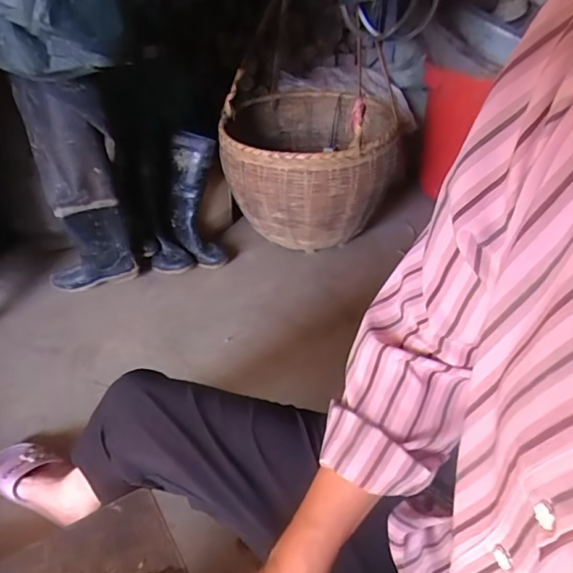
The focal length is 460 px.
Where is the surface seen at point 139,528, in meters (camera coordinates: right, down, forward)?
(-0.162, 0.267, 0.510)

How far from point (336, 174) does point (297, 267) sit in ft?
1.152

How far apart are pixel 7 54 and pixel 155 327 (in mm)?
701

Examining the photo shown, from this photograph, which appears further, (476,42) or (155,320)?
(476,42)

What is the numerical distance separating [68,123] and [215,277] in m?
0.581

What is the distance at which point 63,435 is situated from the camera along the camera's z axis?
979 millimetres

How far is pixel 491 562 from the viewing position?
0.264m

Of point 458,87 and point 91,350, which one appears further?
point 458,87

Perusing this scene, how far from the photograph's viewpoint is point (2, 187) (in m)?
1.318

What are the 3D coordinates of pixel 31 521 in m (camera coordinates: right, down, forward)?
(-0.472, 0.436, 0.857)

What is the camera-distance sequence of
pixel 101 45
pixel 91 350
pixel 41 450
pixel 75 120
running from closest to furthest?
pixel 101 45, pixel 41 450, pixel 75 120, pixel 91 350

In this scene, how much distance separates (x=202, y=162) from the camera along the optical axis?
141.2cm

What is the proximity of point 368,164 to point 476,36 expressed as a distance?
1209 mm

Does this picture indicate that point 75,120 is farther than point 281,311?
No

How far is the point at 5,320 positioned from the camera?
128.2 centimetres

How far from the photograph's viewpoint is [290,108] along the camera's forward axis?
5.681 feet

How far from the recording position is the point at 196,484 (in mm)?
498

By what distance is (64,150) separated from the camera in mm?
1123

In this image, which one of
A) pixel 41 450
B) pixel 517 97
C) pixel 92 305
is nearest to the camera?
pixel 517 97

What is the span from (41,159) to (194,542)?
3.248ft

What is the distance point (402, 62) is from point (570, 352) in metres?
2.068

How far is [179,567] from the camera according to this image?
48.0 centimetres

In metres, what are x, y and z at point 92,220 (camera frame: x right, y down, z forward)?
(-0.523, -0.179, 1.245)
